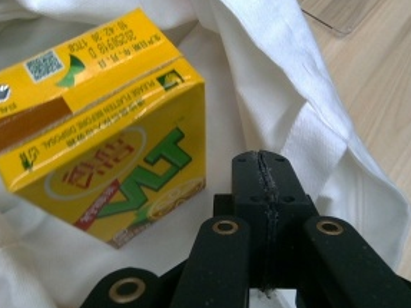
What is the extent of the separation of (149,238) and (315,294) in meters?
0.132

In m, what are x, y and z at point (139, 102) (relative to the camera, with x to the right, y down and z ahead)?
(-0.020, -0.016, 0.096)

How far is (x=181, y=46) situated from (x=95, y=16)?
69mm

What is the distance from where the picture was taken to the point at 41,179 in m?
0.089

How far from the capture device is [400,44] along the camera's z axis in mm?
242

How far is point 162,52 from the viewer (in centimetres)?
10.3

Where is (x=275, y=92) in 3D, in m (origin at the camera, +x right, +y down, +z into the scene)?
(0.033, -0.029, 0.144)

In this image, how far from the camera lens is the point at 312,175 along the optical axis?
5.07 inches

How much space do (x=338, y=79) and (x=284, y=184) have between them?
0.573 feet

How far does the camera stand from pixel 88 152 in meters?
0.093

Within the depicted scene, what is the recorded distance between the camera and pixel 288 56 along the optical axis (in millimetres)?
132

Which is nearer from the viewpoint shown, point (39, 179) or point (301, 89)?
point (39, 179)

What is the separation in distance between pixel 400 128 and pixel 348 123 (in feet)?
0.353

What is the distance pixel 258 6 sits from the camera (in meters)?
0.137

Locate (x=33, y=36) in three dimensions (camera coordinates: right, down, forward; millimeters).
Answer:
(-99, -68, 188)

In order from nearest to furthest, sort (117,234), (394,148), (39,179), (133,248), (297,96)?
(39,179), (297,96), (117,234), (133,248), (394,148)

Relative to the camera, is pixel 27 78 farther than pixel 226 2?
No

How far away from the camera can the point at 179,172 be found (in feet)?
0.489

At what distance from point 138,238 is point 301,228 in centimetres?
13.1

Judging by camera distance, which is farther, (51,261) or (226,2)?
(51,261)

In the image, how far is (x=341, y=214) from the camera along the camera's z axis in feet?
0.449

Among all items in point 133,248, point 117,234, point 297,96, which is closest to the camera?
point 297,96

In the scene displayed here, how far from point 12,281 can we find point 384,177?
160mm
